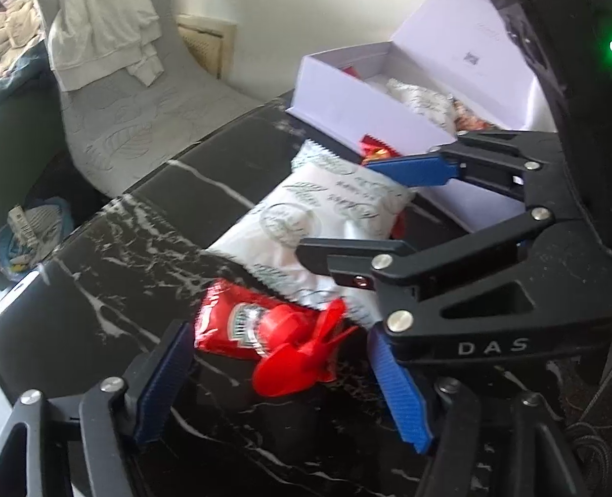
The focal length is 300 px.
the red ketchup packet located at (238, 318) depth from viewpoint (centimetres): 13.8
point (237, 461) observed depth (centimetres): 10.8
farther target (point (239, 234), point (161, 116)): point (161, 116)
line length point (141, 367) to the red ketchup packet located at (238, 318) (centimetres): 6.1
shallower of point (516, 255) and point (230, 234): point (516, 255)
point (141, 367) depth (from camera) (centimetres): 8.0
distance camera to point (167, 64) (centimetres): 67.1
